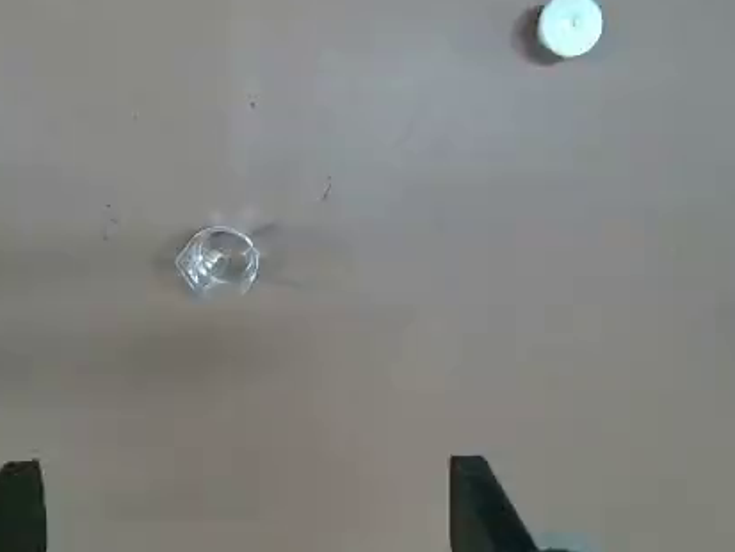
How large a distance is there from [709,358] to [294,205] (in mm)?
403

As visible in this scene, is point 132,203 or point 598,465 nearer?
point 132,203

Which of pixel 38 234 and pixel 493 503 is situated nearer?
pixel 493 503

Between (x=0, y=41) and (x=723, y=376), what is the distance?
714mm

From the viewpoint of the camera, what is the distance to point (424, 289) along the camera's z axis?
0.63m

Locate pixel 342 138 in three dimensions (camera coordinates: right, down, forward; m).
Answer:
(-0.023, -0.122, 0.599)

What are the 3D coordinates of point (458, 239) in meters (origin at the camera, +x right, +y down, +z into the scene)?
(0.079, -0.034, 0.626)

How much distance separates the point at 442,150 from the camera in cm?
61.1

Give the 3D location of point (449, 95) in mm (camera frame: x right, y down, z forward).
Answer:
(71, -159, 603)

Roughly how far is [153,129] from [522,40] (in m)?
0.33

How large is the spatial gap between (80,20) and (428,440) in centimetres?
48.7

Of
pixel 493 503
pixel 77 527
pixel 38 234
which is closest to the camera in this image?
pixel 493 503

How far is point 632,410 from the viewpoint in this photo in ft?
2.20

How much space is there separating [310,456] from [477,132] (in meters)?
0.33

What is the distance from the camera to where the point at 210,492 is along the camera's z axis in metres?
0.64

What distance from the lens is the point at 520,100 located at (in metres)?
0.61

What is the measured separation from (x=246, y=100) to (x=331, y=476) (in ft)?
1.15

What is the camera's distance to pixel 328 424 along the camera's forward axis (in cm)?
64.3

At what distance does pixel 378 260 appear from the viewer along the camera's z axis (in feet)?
2.04

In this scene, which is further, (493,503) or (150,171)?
(150,171)

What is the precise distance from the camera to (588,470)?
677 millimetres

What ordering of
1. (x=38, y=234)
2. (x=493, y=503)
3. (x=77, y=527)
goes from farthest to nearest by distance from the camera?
1. (x=77, y=527)
2. (x=38, y=234)
3. (x=493, y=503)

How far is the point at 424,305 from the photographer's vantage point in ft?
2.08
